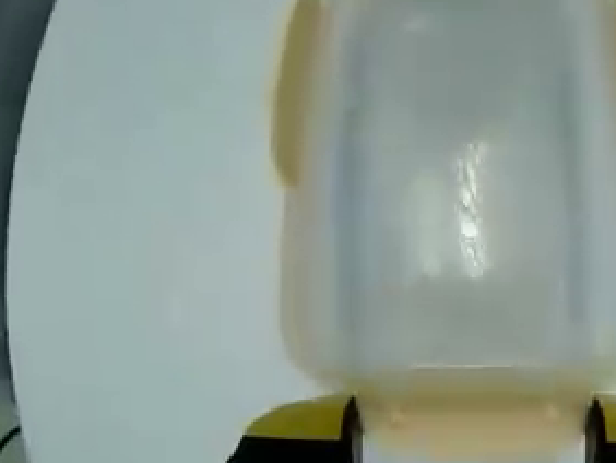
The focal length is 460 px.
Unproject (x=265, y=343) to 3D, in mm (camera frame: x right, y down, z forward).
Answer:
(-22, 51, 210)

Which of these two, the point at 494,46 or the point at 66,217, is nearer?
the point at 494,46

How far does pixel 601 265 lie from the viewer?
0.170m

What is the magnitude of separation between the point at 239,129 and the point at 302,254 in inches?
2.83

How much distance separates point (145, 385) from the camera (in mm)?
225

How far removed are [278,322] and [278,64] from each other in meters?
0.127

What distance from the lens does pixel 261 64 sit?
23.3 cm

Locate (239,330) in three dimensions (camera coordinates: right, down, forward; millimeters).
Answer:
(-34, 46, 214)

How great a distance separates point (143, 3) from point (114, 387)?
22.8 cm

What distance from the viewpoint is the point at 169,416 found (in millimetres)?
219

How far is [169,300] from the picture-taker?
8.92 inches

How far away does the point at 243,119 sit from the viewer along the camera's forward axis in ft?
0.755

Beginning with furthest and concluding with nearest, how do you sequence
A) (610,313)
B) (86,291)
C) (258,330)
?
(86,291), (258,330), (610,313)

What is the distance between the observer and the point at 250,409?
208mm

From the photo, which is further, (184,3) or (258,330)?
(184,3)

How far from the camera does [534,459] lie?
17.0 cm

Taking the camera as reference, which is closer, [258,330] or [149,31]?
[258,330]

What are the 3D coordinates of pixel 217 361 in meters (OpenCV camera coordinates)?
(-0.046, 0.061, 0.215)

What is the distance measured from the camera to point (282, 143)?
8.74 inches

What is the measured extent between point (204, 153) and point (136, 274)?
7.2cm

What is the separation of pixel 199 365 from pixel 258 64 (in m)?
0.153

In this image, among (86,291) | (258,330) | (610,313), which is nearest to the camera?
(610,313)

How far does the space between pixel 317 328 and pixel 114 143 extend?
158 mm
